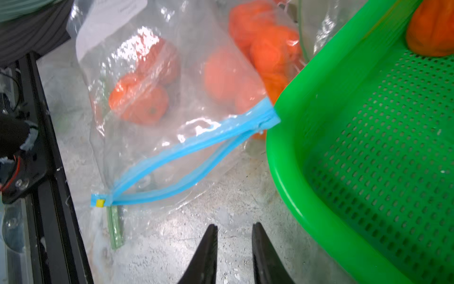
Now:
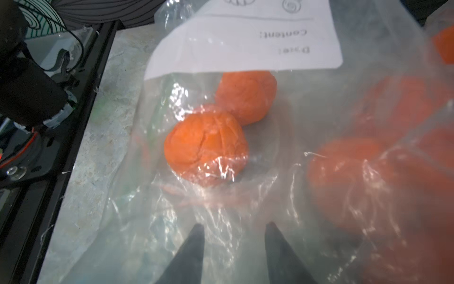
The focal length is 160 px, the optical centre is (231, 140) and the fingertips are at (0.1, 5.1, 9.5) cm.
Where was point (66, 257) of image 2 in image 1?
[89, 203]
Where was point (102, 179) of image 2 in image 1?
[88, 159]
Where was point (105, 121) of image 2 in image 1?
[69, 128]
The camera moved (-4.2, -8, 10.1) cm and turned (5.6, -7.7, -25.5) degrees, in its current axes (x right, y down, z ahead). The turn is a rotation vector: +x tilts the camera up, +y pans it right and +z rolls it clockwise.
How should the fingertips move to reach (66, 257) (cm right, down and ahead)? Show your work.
Same point in image 1: (89, 203)
Lens distortion: small
With the camera's turn undone = (89, 203) rotated by (-5.6, 7.7, 25.5) degrees = (106, 155)
Parallax in y = 155 - 257 = -102 px
Pixels from centre = 155 - 140 = 15 px
Depth = (focal length · move down - pixels from centre · move ahead) / parallax = (160 · (-8) - 15 · 10.1) / (-102) = (-1280 - 151.5) / (-102) = -1431.5 / (-102) = 14.0 cm
Right of the camera ≈ -14.5 cm
Down from the camera ≈ 9.6 cm
Offset = (right, down, depth) - fingertips = (-14.5, 9.6, 14.0) - (0.1, 5.1, 9.5) = (-14.6, 4.5, 4.5) cm
If I closed now, would that point be between the fingertips? no
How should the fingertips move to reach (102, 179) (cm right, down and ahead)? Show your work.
Same point in image 1: (88, 159)
Lens distortion: small
With the camera's turn undone = (88, 159) rotated by (-5.6, 7.7, 25.5) degrees = (124, 119)
Parallax in y = 119 - 179 = -60 px
Pixels from centre = 119 - 140 = -21 px
Depth = (focal length · move down - pixels from centre · move ahead) / parallax = (160 · (-8) - (-21) · 10.1) / (-60) = (-1280 - (-212.1)) / (-60) = -1067.9 / (-60) = 17.8 cm
Right of the camera ≈ -14.5 cm
Down from the camera ≈ 4.1 cm
Offset = (right, down, depth) - fingertips = (-14.5, 4.1, 17.8) - (0.1, 5.1, 9.5) = (-14.6, -1.0, 8.3) cm
If I closed now, would that point be between the fingertips? no
